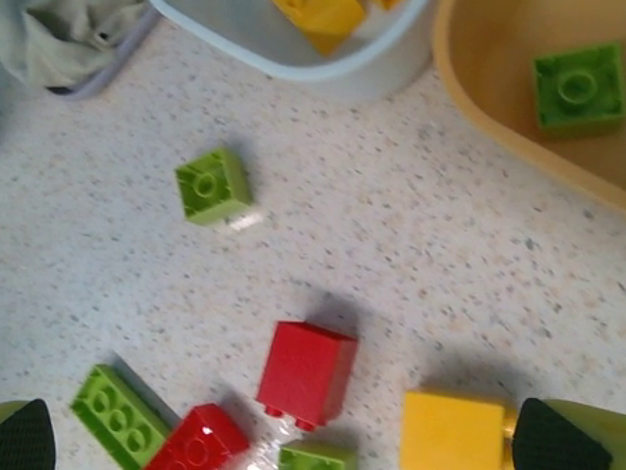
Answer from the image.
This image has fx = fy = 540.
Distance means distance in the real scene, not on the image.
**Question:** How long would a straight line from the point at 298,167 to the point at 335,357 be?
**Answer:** 10.7 centimetres

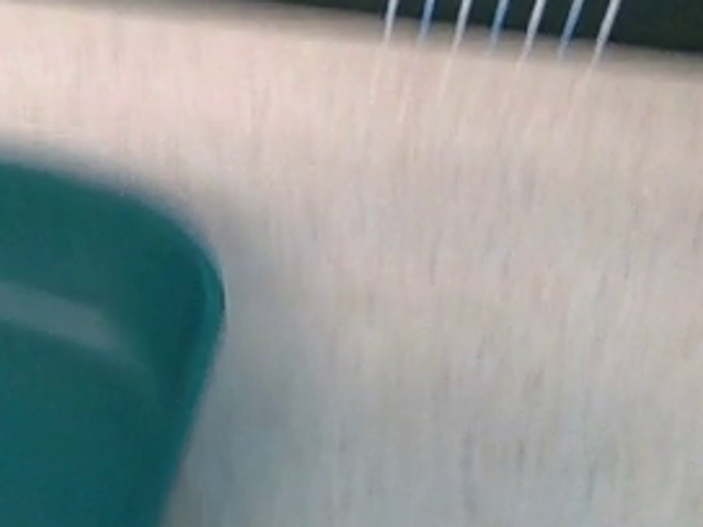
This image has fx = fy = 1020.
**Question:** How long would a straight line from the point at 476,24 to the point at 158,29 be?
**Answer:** 16.4 centimetres

